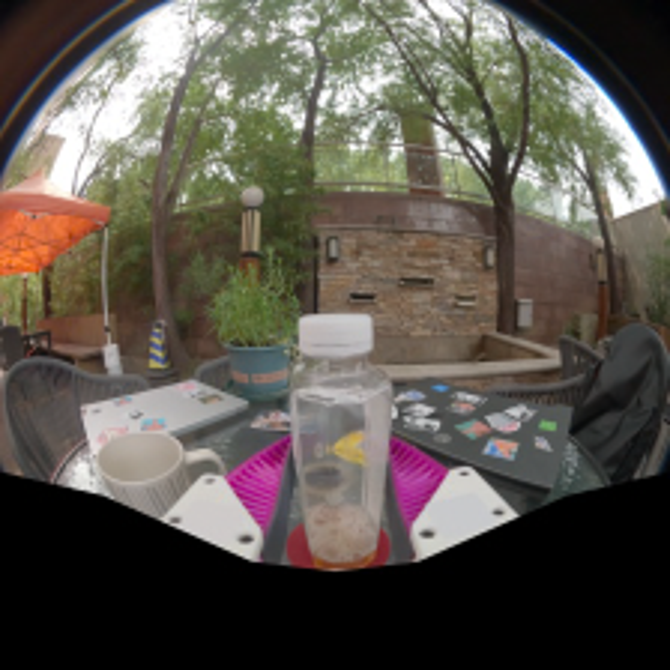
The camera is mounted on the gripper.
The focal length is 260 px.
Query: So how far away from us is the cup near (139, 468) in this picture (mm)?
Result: 165 millimeters
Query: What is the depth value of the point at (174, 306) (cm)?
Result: 286.3 centimeters
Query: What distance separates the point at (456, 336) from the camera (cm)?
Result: 318.5 centimeters
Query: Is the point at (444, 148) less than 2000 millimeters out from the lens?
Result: no
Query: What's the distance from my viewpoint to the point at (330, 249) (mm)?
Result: 3079 millimeters
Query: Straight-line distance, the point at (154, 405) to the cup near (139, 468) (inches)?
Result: 11.1 inches
